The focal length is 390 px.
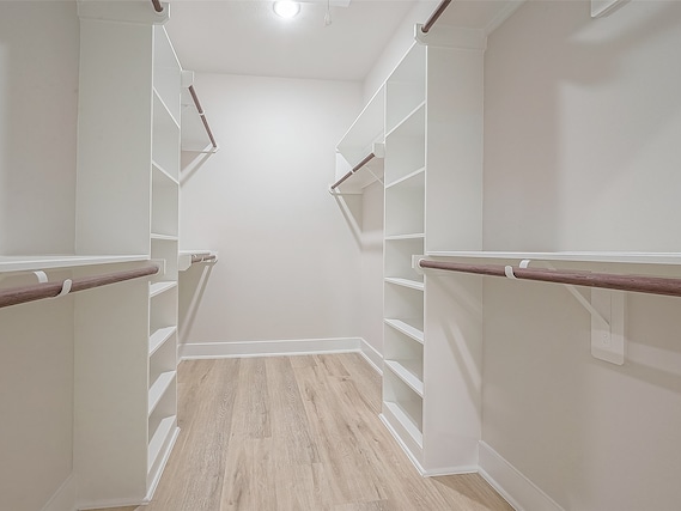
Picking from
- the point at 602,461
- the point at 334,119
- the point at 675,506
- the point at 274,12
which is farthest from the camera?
the point at 334,119

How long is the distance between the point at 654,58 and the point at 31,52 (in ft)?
5.88

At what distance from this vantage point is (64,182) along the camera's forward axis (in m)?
1.39

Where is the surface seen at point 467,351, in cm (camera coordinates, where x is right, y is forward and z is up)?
(56, 173, -42)

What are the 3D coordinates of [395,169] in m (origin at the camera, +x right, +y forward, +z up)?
(0.30, 2.18, 0.48)

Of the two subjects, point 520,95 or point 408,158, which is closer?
point 520,95

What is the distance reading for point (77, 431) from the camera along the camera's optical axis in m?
1.45

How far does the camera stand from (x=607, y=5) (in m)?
1.07

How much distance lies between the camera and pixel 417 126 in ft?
6.70

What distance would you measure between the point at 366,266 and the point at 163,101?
7.19ft

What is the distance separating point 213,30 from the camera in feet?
9.08

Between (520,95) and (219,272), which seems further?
(219,272)

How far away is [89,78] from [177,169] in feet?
2.11

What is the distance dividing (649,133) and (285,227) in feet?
9.42

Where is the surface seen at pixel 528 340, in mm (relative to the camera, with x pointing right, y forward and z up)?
(695, 1463, -315)

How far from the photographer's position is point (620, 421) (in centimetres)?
110

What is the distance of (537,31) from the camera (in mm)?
1440

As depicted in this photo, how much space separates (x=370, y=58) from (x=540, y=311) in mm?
2601

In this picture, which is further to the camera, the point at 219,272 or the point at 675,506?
the point at 219,272

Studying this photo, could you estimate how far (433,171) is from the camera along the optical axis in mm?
1718

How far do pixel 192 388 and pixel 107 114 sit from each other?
6.24ft

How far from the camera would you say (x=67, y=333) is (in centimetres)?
141

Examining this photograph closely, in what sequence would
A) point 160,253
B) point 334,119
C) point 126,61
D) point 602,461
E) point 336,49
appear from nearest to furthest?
point 602,461 → point 126,61 → point 160,253 → point 336,49 → point 334,119
